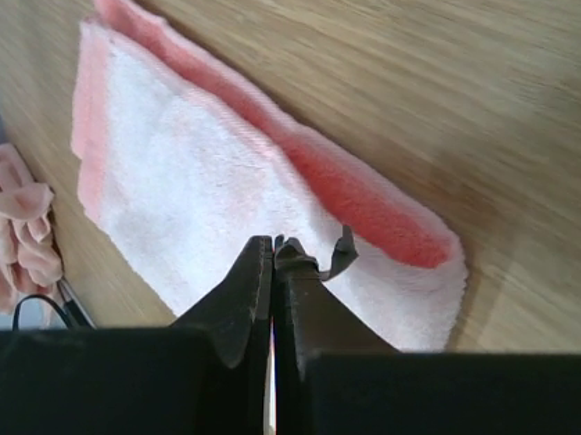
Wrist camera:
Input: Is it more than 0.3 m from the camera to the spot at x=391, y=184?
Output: No
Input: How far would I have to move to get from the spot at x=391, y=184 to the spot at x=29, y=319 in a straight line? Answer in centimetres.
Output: About 66.7 cm
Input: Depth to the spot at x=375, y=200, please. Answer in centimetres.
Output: About 16.4 cm
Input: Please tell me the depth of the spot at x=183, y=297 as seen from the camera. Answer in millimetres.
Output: About 265 mm
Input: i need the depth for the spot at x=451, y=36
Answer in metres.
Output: About 0.129 m
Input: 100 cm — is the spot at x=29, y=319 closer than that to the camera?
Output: Yes
